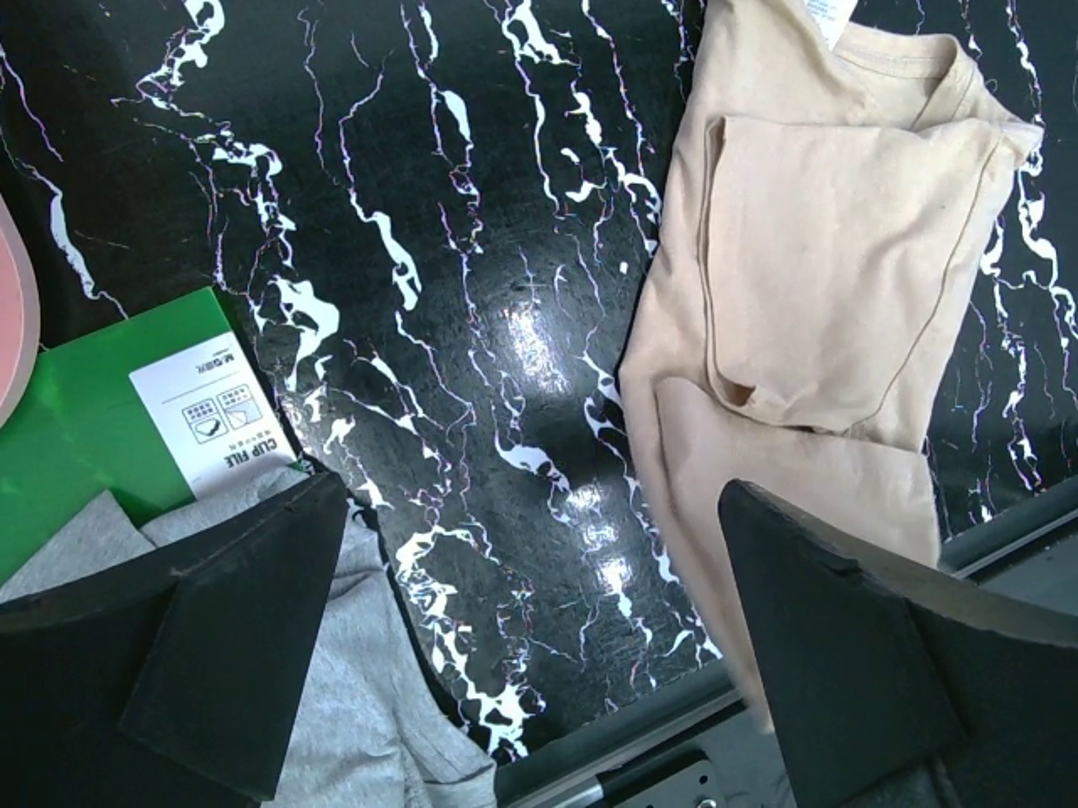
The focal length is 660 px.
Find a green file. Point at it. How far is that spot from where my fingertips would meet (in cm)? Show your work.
Where the fingertips would meet: pixel (532, 495), depth ≈ 14.9 cm
Green file: pixel (85, 438), depth ≈ 31.3 cm
Forward = object depth - fingertip depth = 31.3 - 14.9 = 16.4 cm
Right of the fingertips ≈ -21.8 cm
Down from the fingertips ≈ -0.6 cm
Distance = sqrt(forward^2 + right^2 + down^2) = sqrt(16.4^2 + (-21.8)^2 + (-0.6)^2) = 27.3 cm
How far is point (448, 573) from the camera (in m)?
0.37
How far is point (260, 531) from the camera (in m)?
0.10
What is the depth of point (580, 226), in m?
0.37
